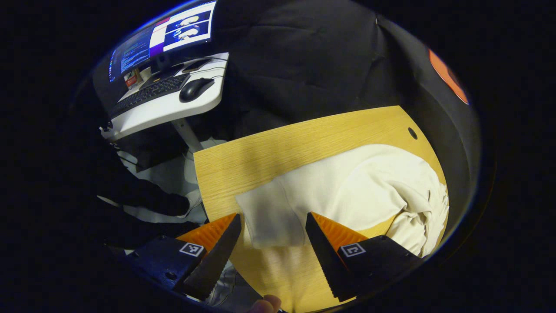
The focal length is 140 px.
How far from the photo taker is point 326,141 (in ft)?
0.727

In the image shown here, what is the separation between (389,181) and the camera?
181mm

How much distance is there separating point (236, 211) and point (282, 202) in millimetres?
58

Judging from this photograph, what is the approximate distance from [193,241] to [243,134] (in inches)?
39.76

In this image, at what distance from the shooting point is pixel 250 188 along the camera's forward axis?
0.172 meters

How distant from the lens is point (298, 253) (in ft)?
0.439

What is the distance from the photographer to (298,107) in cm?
78.0

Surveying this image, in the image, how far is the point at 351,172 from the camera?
18.5 centimetres

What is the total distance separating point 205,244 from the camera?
0.074m

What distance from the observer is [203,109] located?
0.258m

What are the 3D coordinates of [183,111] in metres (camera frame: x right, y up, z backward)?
(-0.215, 0.125, -0.248)

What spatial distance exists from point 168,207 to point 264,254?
61.1 centimetres

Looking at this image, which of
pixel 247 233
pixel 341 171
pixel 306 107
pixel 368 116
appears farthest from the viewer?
pixel 306 107

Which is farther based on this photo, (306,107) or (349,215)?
(306,107)

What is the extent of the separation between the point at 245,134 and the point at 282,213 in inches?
37.18

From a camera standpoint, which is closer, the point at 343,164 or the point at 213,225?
the point at 213,225

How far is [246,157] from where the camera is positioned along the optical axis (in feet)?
0.631

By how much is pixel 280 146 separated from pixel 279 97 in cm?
65.6

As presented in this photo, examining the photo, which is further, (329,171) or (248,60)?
(248,60)

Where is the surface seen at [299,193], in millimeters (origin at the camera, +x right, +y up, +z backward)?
(28, -48, -168)

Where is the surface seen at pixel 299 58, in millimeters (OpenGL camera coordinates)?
(107, 537, -476)

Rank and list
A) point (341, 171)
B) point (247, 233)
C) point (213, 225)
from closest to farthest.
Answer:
point (213, 225), point (247, 233), point (341, 171)

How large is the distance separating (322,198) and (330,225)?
0.193 feet
